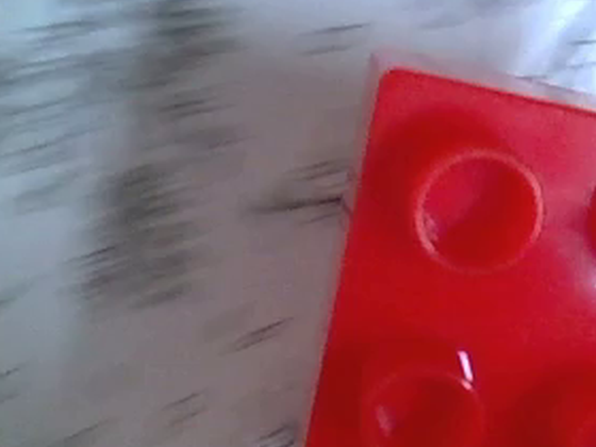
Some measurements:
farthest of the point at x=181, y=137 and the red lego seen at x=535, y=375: point at x=181, y=137
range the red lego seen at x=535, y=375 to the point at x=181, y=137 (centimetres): 5.7
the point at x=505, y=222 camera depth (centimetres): 5.8
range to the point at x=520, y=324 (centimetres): 6.1
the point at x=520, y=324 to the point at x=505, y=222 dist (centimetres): 0.9
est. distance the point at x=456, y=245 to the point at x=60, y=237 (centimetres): 6.1
